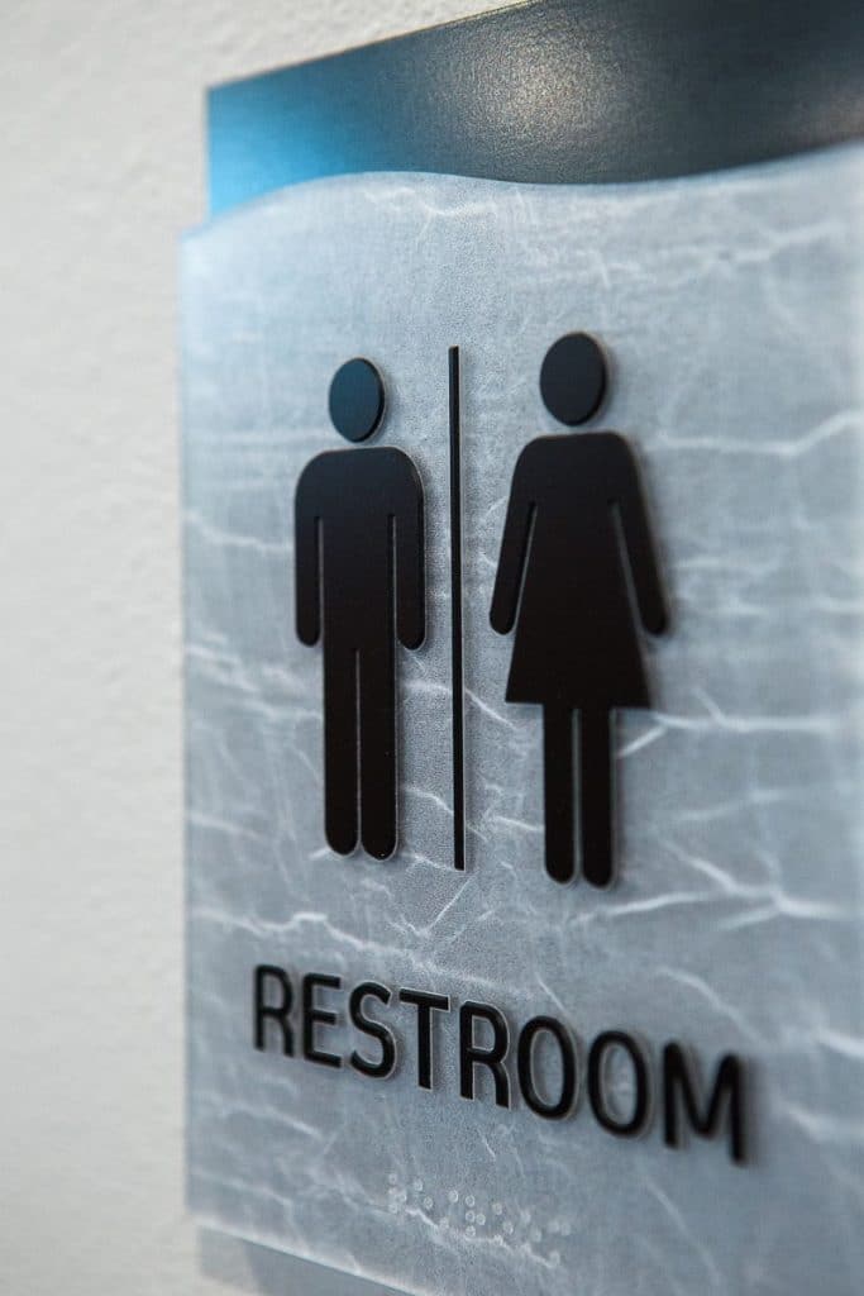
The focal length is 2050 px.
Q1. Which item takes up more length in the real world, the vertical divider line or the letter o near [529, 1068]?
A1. vertical divider line

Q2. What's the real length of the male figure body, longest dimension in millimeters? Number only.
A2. 82

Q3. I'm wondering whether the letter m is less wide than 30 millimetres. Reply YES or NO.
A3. YES

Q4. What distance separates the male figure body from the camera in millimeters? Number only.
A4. 342

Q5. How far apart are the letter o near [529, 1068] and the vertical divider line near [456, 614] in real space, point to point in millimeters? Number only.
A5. 73

